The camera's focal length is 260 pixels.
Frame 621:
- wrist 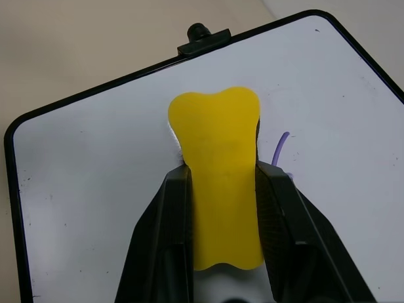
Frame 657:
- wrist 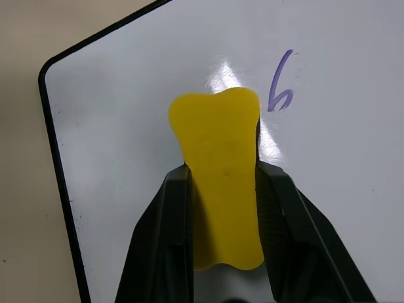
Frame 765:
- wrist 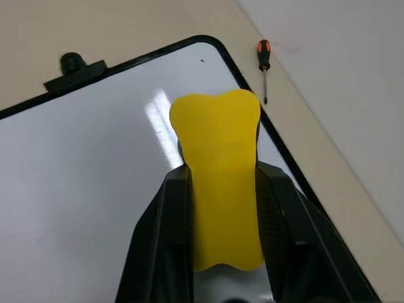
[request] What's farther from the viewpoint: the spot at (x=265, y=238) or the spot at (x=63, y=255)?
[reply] My answer is the spot at (x=63, y=255).
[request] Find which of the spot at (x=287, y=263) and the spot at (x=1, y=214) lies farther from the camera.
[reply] The spot at (x=1, y=214), by depth.
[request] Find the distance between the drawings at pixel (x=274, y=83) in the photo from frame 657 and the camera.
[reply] 4.7 inches.
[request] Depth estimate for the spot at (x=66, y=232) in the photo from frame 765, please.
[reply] Its depth is about 4.3 inches.
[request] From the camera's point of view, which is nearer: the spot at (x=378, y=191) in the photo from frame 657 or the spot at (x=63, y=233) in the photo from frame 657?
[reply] The spot at (x=378, y=191) in the photo from frame 657, it seems.
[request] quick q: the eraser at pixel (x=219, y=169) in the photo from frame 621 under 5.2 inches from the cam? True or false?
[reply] true
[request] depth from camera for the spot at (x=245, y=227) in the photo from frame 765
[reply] Its depth is about 3.5 inches.
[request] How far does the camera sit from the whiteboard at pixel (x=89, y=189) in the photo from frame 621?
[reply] It's about 4.6 inches away.
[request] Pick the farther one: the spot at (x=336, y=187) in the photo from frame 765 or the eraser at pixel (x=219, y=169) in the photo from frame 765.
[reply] I'd go with the spot at (x=336, y=187) in the photo from frame 765.
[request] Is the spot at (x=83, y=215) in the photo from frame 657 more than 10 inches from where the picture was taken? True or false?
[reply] false
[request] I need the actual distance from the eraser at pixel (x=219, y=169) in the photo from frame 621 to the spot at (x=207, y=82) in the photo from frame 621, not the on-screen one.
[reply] Approximately 2.4 inches.
